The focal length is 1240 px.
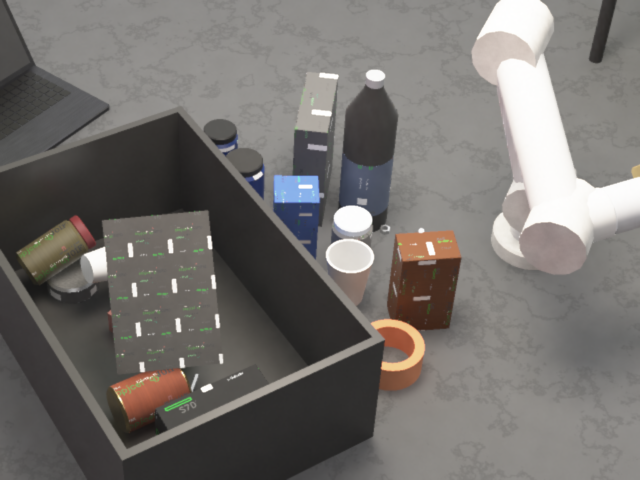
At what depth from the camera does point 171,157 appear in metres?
2.118

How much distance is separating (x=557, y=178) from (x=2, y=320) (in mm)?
875

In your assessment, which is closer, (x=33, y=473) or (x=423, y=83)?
(x=33, y=473)

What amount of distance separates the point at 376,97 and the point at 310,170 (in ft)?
0.599

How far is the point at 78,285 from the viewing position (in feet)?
6.614

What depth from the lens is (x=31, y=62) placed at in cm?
247.4

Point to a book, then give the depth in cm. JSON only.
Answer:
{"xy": [162, 292], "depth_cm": 183.9}

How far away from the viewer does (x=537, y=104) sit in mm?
1865

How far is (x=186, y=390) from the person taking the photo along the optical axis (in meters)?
1.843

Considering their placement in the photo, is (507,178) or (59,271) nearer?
(59,271)

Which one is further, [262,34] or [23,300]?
[262,34]

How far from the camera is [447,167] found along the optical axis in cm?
233.0

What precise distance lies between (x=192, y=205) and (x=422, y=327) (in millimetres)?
458

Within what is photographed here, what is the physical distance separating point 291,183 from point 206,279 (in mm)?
230

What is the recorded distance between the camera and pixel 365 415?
181.9 cm

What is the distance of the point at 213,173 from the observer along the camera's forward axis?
2.020 metres

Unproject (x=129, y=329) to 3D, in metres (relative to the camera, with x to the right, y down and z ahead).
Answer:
(-0.281, 0.132, 1.834)

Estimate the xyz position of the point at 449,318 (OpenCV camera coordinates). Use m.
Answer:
(0.210, 0.127, 2.018)

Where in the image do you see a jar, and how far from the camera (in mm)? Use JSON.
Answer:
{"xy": [55, 250], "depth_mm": 1984}
